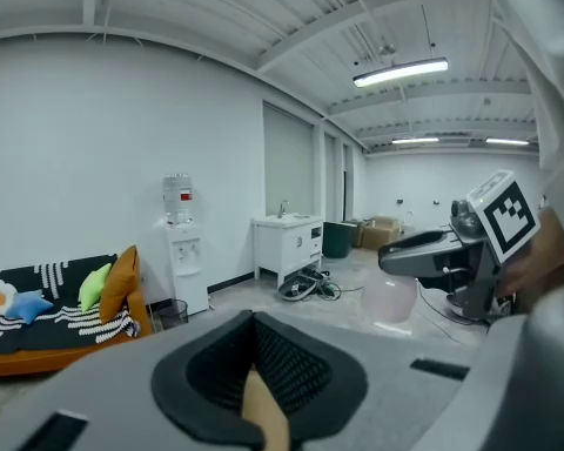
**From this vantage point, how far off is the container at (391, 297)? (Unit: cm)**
Its depth is about 21.1cm.

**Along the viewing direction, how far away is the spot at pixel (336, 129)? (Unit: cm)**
The depth is 433.7cm.

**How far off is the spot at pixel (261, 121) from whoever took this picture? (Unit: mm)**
About 2286mm.

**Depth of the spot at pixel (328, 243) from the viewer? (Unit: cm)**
Somewhere near 323.5cm.

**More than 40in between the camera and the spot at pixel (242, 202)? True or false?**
true

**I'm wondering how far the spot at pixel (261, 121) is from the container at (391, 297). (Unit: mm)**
Approximately 2633mm.

